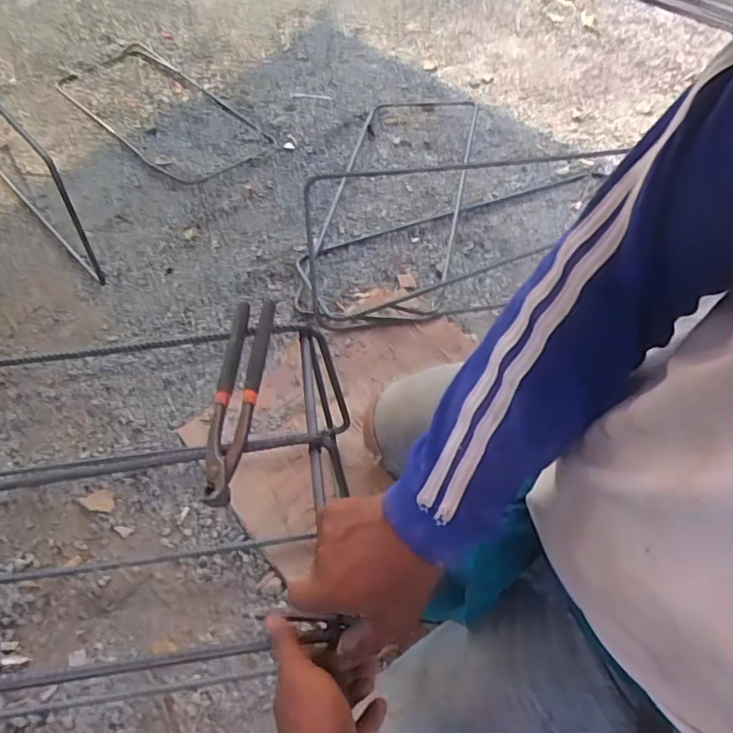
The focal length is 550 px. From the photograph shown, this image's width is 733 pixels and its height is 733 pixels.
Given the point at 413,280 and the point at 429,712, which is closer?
the point at 429,712

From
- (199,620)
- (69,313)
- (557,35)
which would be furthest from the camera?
(557,35)

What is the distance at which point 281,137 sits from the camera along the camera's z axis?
1.29m

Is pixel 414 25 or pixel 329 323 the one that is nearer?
pixel 329 323

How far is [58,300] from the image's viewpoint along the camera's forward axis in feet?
3.35

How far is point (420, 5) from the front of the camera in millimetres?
1729

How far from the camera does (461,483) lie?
0.36m

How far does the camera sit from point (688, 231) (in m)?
0.24

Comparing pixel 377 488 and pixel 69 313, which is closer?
pixel 377 488

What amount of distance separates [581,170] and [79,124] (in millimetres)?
1170

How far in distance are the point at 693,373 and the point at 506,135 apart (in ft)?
4.12

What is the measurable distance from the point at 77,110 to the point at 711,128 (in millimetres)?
1480

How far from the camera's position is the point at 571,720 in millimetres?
421

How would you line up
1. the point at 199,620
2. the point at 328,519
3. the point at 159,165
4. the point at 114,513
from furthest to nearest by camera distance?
the point at 159,165 > the point at 114,513 > the point at 199,620 > the point at 328,519

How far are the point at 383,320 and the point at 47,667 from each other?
26.35 inches

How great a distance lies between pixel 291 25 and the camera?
5.121 ft

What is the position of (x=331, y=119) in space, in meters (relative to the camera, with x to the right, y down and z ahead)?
(-0.085, -0.601, 1.343)

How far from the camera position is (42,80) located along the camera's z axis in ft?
4.58

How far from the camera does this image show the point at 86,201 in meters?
1.17

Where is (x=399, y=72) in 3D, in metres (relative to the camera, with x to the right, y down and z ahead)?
(0.088, -0.797, 1.491)

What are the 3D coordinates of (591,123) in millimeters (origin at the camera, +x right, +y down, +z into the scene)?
(555, -600, 1358)

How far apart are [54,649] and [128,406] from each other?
35.3cm

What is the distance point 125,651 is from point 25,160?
107.4 centimetres
